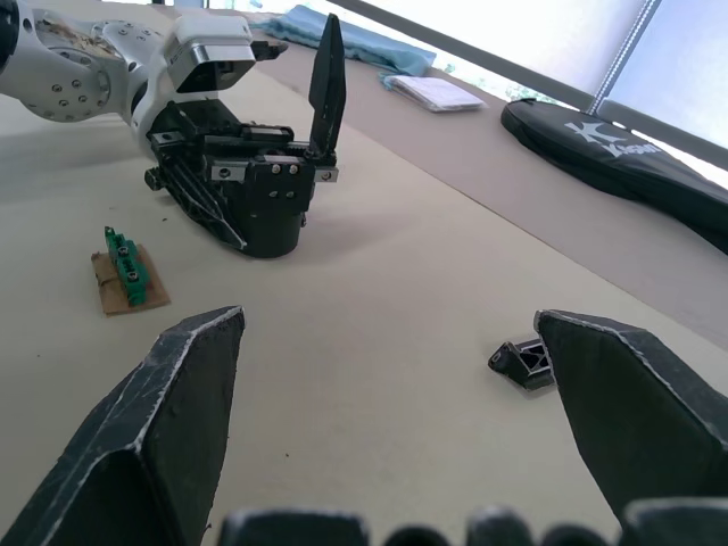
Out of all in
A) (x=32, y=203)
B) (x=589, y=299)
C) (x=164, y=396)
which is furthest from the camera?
(x=589, y=299)

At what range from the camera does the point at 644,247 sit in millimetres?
440

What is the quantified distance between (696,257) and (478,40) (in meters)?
0.682

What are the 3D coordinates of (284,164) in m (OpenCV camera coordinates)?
(-0.045, -0.059, 0.249)

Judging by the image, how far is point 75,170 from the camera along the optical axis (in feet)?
1.009

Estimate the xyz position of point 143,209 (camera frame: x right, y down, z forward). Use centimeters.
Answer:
(-14.5, -4.0, 29.0)

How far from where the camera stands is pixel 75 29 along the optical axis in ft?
0.962

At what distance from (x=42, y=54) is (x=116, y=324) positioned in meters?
0.186

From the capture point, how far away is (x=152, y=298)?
0.231 meters

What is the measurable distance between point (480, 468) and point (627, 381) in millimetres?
144

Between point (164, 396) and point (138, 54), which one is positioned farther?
point (138, 54)

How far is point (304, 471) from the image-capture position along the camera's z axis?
0.177 m

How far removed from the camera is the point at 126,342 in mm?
205

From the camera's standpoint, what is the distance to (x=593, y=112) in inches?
33.34

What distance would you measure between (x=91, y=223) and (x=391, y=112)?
414 mm

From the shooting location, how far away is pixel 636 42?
2.577ft

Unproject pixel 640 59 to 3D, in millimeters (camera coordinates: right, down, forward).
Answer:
(492, -377, 792)

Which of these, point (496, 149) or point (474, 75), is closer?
point (496, 149)

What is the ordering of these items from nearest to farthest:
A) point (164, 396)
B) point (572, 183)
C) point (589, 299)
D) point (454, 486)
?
1. point (164, 396)
2. point (454, 486)
3. point (589, 299)
4. point (572, 183)

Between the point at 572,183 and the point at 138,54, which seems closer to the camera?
the point at 138,54

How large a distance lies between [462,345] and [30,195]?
28.0 cm

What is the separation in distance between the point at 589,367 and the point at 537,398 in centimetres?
17.2

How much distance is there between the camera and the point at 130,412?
6.1cm
